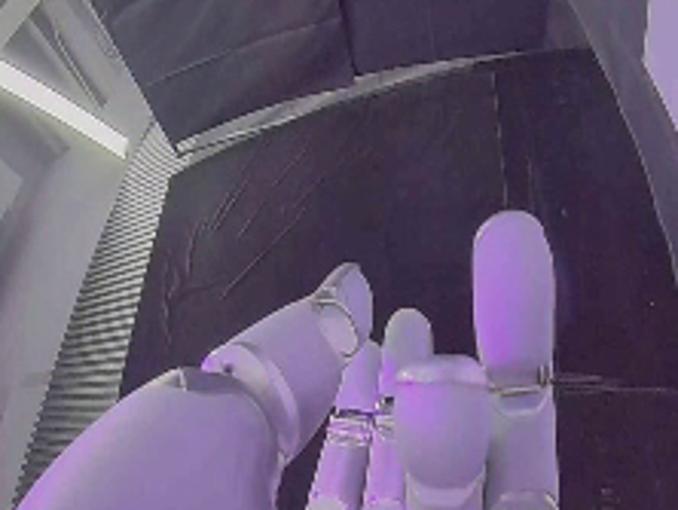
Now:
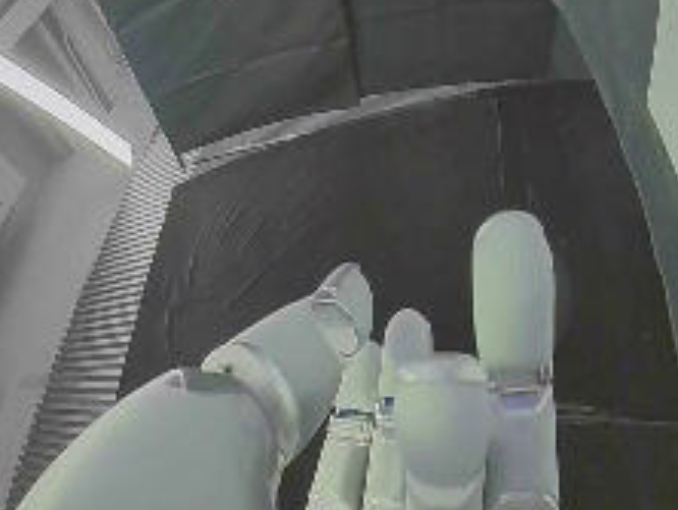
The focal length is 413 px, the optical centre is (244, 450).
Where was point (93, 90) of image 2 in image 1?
[86, 85]
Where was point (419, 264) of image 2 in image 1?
[420, 239]
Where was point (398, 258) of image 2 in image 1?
[398, 233]
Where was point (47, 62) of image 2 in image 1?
[39, 59]
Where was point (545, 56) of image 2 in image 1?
[540, 26]
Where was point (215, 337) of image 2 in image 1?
[215, 331]
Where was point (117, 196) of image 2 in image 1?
[114, 191]
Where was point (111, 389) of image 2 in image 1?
[114, 382]
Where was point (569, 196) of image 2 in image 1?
[569, 166]
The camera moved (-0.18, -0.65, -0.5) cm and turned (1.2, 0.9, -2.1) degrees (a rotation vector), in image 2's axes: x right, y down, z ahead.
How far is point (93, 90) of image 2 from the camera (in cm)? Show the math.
In image 1: (86, 85)
Lens distortion: too large to triangulate
Depth ≈ 207.1 cm
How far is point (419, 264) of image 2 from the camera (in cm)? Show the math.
In image 1: (420, 239)
Lens distortion: too large to triangulate
Depth ≈ 82.1 cm
